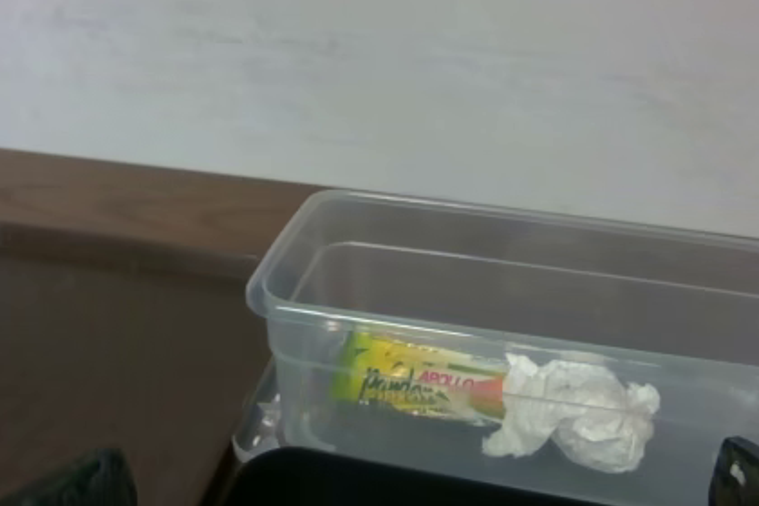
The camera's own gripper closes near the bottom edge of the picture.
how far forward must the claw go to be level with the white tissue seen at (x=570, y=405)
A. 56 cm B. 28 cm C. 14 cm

C. 14 cm

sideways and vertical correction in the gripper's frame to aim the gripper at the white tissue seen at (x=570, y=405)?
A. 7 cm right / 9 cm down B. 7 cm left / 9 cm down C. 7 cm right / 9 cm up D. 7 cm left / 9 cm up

A. 7 cm right / 9 cm down

